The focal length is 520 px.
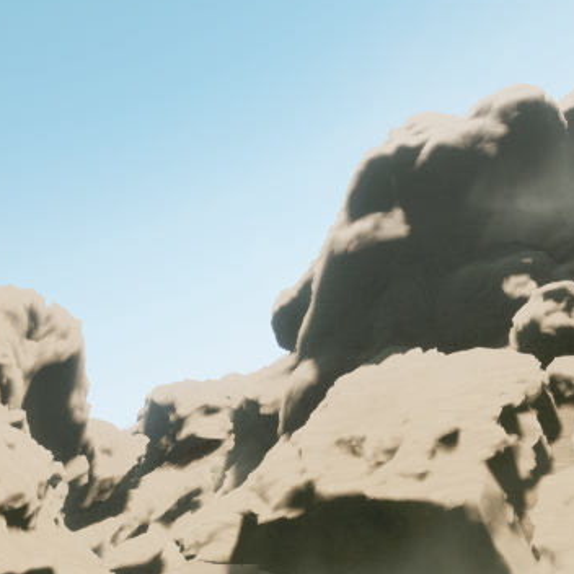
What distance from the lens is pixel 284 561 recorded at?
46.4 meters

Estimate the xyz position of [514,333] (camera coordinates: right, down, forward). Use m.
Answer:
(24.81, 5.13, 54.72)

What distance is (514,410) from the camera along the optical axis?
42.1 m

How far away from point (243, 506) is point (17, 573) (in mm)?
17473

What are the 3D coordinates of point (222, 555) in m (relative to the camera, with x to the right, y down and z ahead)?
(-5.45, 23.62, 45.48)

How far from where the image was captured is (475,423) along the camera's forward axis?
40378 millimetres

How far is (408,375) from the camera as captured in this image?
54668mm

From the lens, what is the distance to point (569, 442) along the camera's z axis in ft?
130

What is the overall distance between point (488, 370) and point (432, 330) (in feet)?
65.2

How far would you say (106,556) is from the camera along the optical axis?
76.3 metres

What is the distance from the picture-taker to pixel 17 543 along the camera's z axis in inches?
1840

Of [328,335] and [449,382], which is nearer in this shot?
[449,382]

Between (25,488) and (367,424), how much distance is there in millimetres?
32616

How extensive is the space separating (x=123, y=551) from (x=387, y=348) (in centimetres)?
4895

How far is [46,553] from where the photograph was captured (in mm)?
47106

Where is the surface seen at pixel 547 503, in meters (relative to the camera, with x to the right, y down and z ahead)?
(18.29, 15.16, 34.78)

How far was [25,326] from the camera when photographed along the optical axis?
7907cm

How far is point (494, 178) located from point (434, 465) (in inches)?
1929

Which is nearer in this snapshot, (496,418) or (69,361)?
(496,418)

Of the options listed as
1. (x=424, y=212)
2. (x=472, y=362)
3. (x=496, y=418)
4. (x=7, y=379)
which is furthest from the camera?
(x=424, y=212)

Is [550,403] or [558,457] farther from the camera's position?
[550,403]

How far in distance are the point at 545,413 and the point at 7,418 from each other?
188 feet

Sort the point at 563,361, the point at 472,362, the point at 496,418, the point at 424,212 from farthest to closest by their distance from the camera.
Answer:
the point at 424,212, the point at 472,362, the point at 563,361, the point at 496,418
